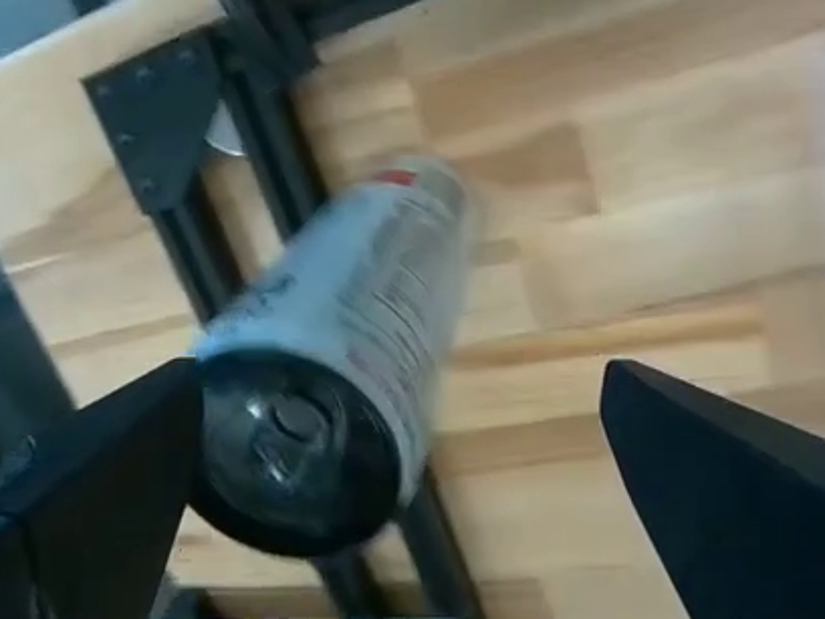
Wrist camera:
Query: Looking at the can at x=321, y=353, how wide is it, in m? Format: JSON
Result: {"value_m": 0.053}
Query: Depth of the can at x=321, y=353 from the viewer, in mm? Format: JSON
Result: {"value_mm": 124}
